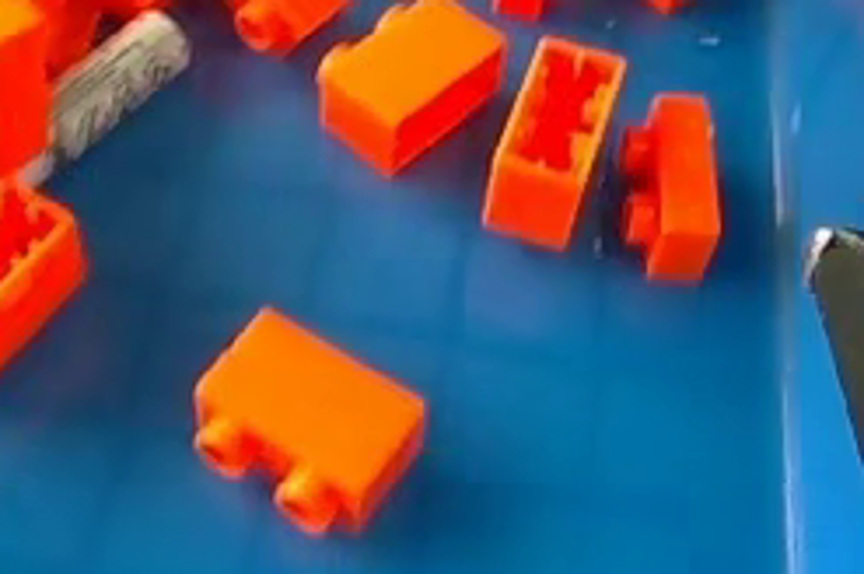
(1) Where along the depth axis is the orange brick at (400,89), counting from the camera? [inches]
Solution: 9in.
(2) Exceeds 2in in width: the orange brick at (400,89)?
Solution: no
